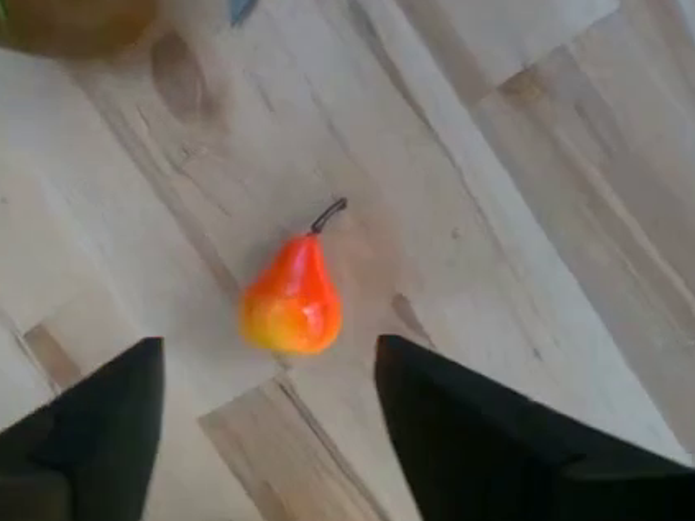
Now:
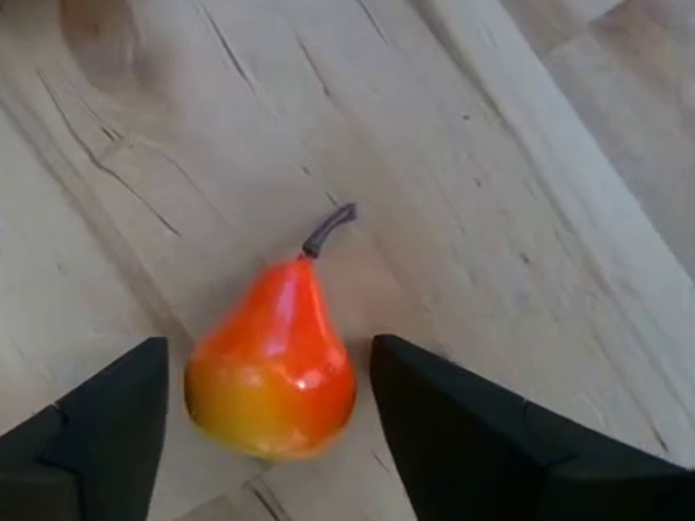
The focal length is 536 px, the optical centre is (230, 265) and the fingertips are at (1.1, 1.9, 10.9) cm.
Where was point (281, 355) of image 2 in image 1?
[295, 294]
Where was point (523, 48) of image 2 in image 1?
[455, 101]
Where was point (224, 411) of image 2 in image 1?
[261, 326]
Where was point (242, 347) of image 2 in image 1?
[270, 290]
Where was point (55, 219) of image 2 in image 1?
[147, 204]
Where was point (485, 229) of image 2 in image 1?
[429, 215]
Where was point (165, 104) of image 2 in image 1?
[222, 130]
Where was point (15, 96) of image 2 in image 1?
[122, 124]
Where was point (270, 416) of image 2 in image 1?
[288, 331]
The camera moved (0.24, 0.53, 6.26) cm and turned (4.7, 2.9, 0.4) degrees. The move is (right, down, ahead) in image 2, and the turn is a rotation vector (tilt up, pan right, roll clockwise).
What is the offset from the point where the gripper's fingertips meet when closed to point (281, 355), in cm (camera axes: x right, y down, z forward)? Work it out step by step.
In image 1: (295, 294)
Lens distortion: small
With the camera's turn undone = (295, 294) rotated by (-4.7, -2.9, -0.4) degrees = (268, 338)
Shift in y = 338 - 355 = -17 px
Pixels from centre = 338 - 265 = 73 px
Depth = (focal length * move down - pixels from centre * move ahead) / shift = (536 * 0.53 - 73 * 6.26) / (-17) = (284.08 - 456.98) / (-17) = -172.9 / (-17) = 10.2 cm
Right of the camera = (x - centre x) * depth / focal length = (281 - 230) * 10.2 / 536 = 1.0 cm
Down from the camera = (y - centre y) * depth / focal length = (355 - 265) * 10.2 / 536 = 1.7 cm
From the fingertips = (right, down, depth) - fingertips = (1.0, 1.7, 10.2) - (1.1, 1.9, 10.9) = (-0.1, -0.2, -0.7) cm
Between the fingers? yes
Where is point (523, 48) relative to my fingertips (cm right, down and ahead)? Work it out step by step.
In image 1: (455, 101)
Lens distortion: small
With the camera's turn undone = (455, 101) rotated by (-4.7, -2.9, -0.4) degrees = (418, 149)
Shift in x = 418 - 523 = -105 px
Pixels from centre = 418 - 230 = 188 px
Depth = (focal length * move right - pixels from centre * move ahead) / shift = (536 * 0.24 - 188 * 6.26) / (-105) = (128.64 - 1176.88) / (-105) = -1048.24 / (-105) = 10.0 cm
Right of the camera = (x - centre x) * depth / focal length = (523 - 230) * 10.0 / 536 = 5.5 cm
Down from the camera = (y - centre y) * depth / focal length = (48 - 265) * 10.0 / 536 = -4.0 cm
From the fingertips = (right, down, depth) - fingertips = (5.5, -4.0, 10.0) - (1.1, 1.9, 10.9) = (4.4, -5.9, -0.9) cm
Between the fingers? no
